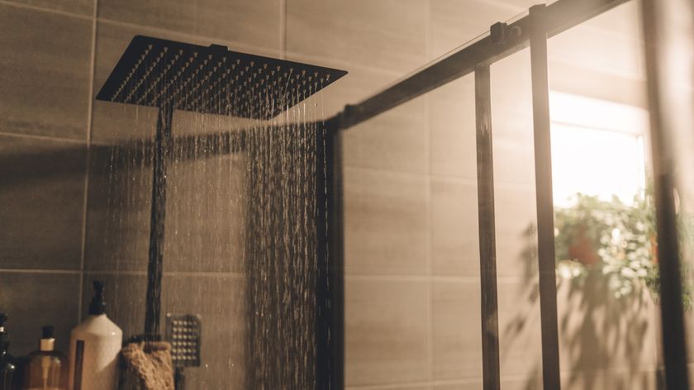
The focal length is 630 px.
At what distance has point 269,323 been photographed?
1.35 m

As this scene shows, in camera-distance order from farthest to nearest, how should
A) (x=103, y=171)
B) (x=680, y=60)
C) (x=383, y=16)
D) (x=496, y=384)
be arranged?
1. (x=383, y=16)
2. (x=103, y=171)
3. (x=496, y=384)
4. (x=680, y=60)

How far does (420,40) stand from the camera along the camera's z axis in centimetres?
166

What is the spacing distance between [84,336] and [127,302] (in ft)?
0.64

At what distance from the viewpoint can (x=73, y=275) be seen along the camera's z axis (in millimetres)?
1187

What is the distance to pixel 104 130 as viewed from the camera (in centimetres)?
125

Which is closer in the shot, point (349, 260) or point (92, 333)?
point (92, 333)

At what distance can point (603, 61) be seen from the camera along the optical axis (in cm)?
87

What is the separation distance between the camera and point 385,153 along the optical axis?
136 cm

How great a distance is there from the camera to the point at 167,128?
1188mm

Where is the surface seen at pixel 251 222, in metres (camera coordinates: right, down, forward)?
(-0.21, 0.06, 1.36)

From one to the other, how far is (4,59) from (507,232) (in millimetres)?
978

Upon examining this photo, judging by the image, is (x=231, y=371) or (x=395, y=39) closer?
(x=231, y=371)

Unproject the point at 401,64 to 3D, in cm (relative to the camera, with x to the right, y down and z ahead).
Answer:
(14, -34, 163)

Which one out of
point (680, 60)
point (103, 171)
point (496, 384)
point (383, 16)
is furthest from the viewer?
point (383, 16)

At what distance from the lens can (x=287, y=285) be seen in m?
1.38

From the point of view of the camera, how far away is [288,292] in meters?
1.38

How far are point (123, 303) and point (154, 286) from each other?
0.35 feet

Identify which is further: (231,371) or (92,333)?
(231,371)

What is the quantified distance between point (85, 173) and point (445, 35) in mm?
991

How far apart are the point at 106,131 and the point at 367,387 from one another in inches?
30.7

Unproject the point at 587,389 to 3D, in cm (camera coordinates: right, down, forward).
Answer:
(33, 27, 85)

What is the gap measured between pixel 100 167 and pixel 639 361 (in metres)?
1.00
